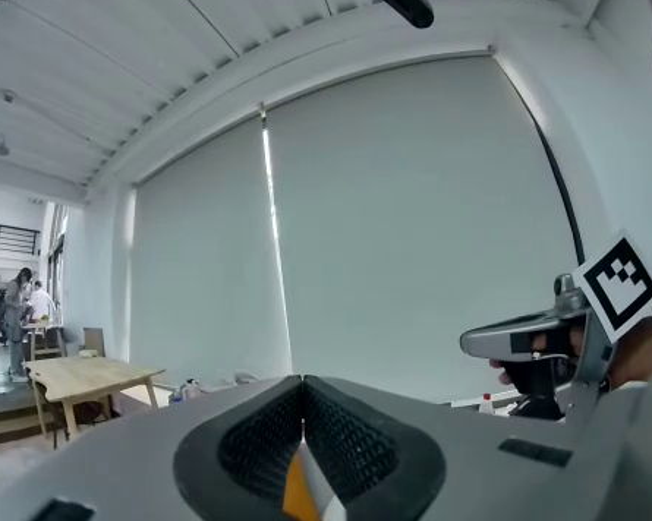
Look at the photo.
The estimated distance from the surface at (493, 384) to the surface at (183, 344) is 205 centimetres.
Comparing how far the surface at (326, 338) and the surface at (183, 344) are from the camera, the farther is the surface at (183, 344).
Measured from the camera, the surface at (493, 384) is 92 centimetres away.
Judging by eye, the surface at (490, 180) is 102 centimetres from the camera.
